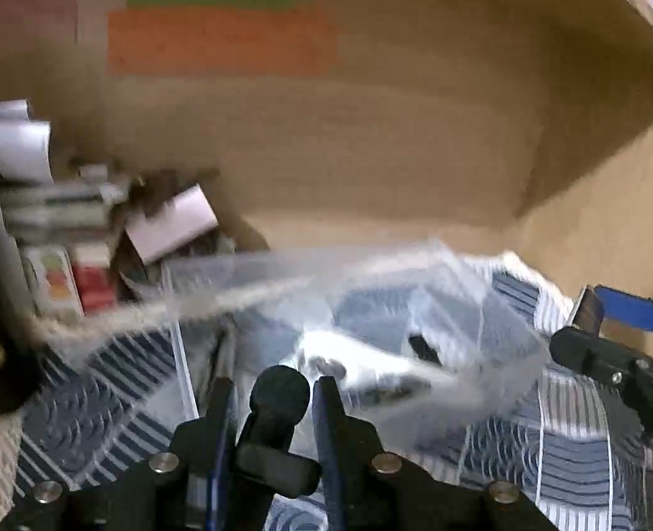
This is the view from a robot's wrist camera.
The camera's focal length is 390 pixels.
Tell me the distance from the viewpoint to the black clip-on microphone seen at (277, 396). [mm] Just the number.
116
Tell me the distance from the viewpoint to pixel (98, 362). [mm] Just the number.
246
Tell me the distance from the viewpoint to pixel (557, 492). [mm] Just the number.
222
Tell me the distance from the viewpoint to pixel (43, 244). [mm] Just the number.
213
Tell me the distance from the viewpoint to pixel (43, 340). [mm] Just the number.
238
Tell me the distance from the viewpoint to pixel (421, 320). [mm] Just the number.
372
